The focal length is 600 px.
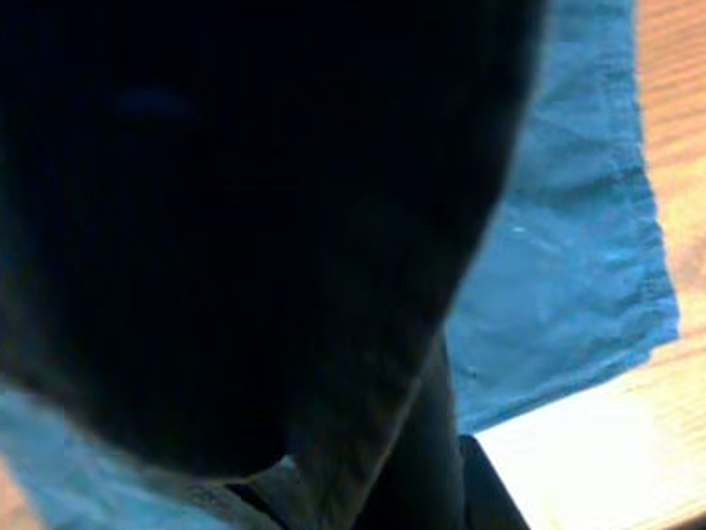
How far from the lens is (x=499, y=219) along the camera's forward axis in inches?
9.67

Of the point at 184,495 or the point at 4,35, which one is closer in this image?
the point at 4,35

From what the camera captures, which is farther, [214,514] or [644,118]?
[214,514]

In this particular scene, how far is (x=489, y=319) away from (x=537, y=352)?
0.03m

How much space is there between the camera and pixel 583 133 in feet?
0.78

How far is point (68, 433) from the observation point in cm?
26.0

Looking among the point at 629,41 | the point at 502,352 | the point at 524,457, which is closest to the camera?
the point at 629,41

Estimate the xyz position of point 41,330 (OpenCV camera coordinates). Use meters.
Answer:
(-0.116, 0.025, 0.239)

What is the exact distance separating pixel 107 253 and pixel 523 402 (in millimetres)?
189

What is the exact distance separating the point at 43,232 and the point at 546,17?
205 mm

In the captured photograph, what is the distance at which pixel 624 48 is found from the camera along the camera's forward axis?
0.757ft

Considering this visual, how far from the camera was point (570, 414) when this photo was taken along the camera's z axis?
29.2 centimetres

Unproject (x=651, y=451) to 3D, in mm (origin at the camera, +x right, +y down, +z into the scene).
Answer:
(162, 101, 307)

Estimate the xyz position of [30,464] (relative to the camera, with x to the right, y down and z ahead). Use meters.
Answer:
(-0.132, 0.083, 0.263)

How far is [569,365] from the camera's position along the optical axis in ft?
0.89

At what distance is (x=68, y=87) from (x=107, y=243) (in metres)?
0.06

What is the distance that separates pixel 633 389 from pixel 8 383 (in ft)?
0.93

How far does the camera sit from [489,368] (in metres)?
0.27

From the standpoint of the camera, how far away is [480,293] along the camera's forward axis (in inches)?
10.05

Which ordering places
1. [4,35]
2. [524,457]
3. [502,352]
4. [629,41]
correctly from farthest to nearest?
[524,457] > [502,352] > [629,41] > [4,35]

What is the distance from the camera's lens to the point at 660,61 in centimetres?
24.0

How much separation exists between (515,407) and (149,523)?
0.17 metres
